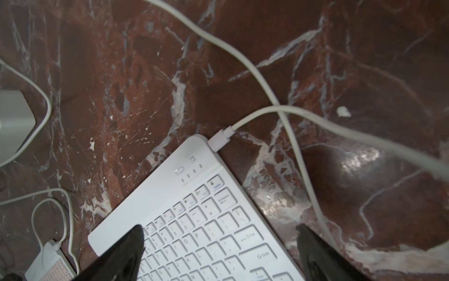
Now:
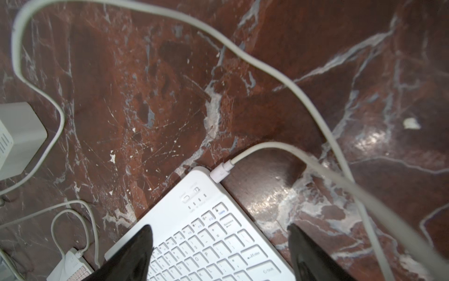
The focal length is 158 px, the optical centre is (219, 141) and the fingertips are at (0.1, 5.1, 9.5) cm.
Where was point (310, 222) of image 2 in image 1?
[265, 210]
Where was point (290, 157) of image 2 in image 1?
[244, 143]
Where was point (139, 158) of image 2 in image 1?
[115, 145]
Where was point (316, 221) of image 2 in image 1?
[270, 208]
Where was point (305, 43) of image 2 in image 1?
[252, 38]
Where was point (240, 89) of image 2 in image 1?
[201, 79]
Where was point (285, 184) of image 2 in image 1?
[242, 171]
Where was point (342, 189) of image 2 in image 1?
[291, 176]
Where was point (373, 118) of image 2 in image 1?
[312, 106]
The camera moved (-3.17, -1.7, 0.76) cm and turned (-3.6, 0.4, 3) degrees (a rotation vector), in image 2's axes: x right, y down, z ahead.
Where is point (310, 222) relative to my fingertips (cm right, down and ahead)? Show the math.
Same point in image 1: (265, 210)
Lens distortion: small
With the camera's turn undone = (265, 210) rotated by (3.6, -0.4, -3) degrees = (266, 196)
Disparity in x = 266 − 310 = -44 px
Pixels from centre = 266 − 219 = 47 px
Depth = (focal length × move right − pixels from centre × move ahead) ÷ disparity = (158 × (-3.17) − 47 × 0.76) ÷ (-44) = (-500.86 − 35.72) ÷ (-44) = -536.58 ÷ (-44) = 12.2 cm
Right of the camera ≈ 7.1 cm
Down from the camera ≈ 5.9 cm
Offset = (right, down, depth) − fingertips = (7.1, 5.9, 12.2) − (0.1, 5.1, 9.5) = (7.0, 0.8, 2.7) cm
Between the fingers? no
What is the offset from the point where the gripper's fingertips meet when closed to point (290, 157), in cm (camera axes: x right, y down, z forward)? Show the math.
Same point in image 1: (244, 143)
Lens distortion: small
With the camera's turn undone = (244, 143) rotated by (3.6, -0.4, -3) degrees = (243, 132)
Disparity in x = 243 − 290 = -47 px
Pixels from centre = 243 − 219 = 24 px
Depth = (focal length × move right − pixels from centre × move ahead) ÷ disparity = (158 × (-3.17) − 24 × 0.76) ÷ (-47) = (-500.86 − 18.24) ÷ (-47) = -519.1 ÷ (-47) = 11.0 cm
Right of the camera = (x − centre x) × depth ÷ focal length = (290 − 219) × 11.0 ÷ 158 = 4.9 cm
Down from the camera = (y − centre y) × depth ÷ focal length = (157 − 141) × 11.0 ÷ 158 = 1.1 cm
Offset = (right, down, depth) − fingertips = (4.9, 1.1, 11.0) − (0.1, 5.1, 9.5) = (4.8, -4.0, 1.5) cm
Between the fingers? no
